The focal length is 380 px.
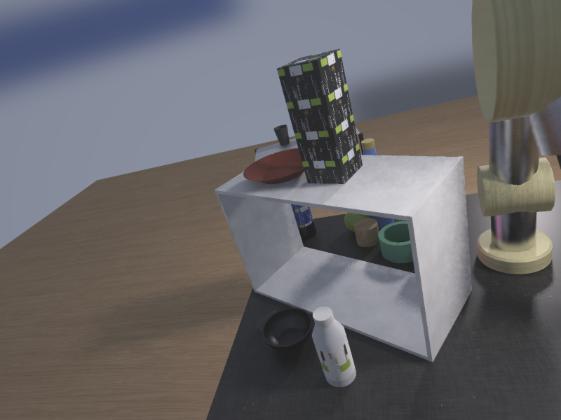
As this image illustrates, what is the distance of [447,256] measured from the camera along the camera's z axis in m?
0.590

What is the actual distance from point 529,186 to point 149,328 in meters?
2.331

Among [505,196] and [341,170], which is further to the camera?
[505,196]

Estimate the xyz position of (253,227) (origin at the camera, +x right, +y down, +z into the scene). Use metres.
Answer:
(-0.061, 0.040, 0.847)

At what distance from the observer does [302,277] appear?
0.870 meters

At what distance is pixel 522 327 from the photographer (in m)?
0.608

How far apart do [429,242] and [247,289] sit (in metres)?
2.070

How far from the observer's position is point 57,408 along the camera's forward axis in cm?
203.4

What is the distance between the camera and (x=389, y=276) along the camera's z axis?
790mm

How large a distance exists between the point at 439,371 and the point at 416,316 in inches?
4.41

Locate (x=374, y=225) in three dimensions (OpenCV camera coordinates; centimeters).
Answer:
(22.6, 3.8, 90.1)

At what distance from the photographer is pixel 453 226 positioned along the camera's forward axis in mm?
593

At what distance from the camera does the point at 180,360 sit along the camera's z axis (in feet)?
6.864

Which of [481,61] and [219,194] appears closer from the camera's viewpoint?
[481,61]

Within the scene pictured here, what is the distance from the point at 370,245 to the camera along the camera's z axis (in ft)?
2.992

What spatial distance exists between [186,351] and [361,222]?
1.623 m

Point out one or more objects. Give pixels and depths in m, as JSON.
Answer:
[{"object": "box", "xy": [322, 117], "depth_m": 0.577}, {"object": "cylinder", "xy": [367, 232], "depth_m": 0.896}, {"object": "bottle", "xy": [332, 348], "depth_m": 0.565}]

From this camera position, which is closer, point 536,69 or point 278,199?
point 536,69
